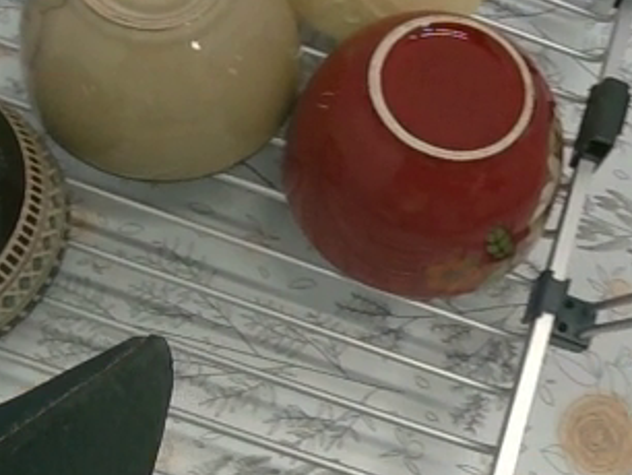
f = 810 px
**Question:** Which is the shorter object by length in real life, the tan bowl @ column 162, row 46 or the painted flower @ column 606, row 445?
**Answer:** painted flower

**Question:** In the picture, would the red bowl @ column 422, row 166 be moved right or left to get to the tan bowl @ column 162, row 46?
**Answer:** left

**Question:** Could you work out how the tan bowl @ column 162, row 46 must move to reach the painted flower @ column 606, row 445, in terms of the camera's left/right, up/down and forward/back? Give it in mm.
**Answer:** right: 173, down: 156 and forward: 81

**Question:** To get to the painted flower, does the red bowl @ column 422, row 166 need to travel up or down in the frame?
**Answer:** down

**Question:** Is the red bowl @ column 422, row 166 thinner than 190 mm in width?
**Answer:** Yes

